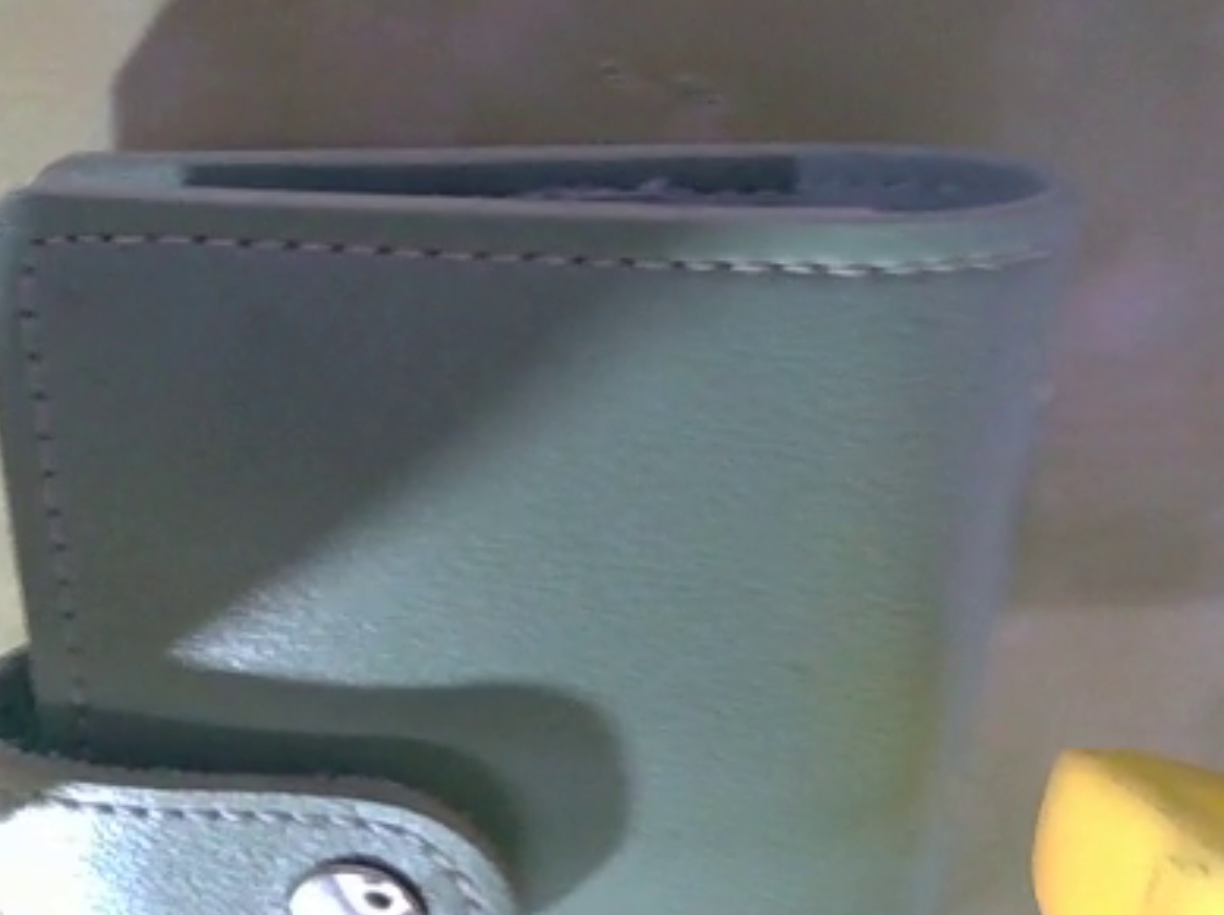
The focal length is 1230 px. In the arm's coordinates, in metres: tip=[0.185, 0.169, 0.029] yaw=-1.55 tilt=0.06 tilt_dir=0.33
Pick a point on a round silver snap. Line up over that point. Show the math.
Round silver snap: at (357, 910)
Going straight down, the gripper lands at: (463, 827)
Gap right in the image ≈ -0.006 m
Gap up in the image ≈ 0.008 m, after correcting for the viewing angle (in raw pixels, the point is below the landing spot)
Image right, in the arm's axes = (cos(yaw), sin(yaw)) = (cos(-1.55), sin(-1.55)) = (0.021, -1.000)
Image up, in the arm's axes = (-sin(yaw), cos(yaw)) = (1.000, 0.021)
Move = gap right × image right + gap up × image up = -0.006 × (0.021, -1.000) + 0.008 × (1.000, 0.021) = (0.008, 0.006) m
Goal = tip + move = (0.185, 0.169) + (0.008, 0.006) = (0.193, 0.175) m
Distance to move = √(0.008² + 0.006²) = 0.010 m
Lined up already (within 0.02 m)? 0.010 < 0.02, so yes
